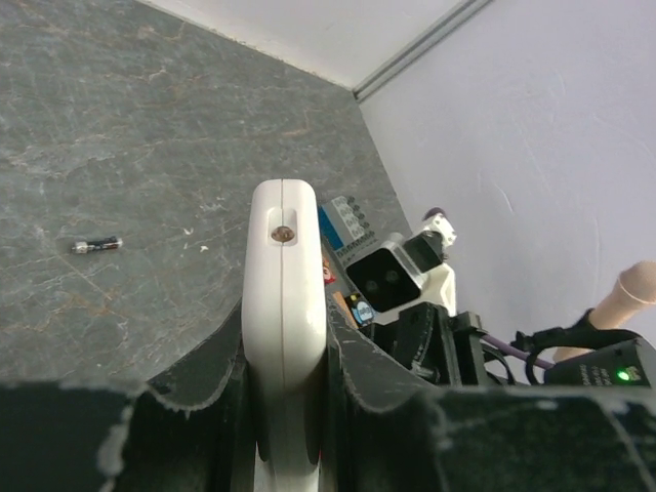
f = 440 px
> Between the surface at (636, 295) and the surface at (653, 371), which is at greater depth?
The surface at (636, 295).
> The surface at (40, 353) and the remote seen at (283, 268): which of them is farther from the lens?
The surface at (40, 353).
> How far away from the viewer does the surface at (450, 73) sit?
Around 35.0in.
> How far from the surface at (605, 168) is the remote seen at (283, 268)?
Around 31.6in.
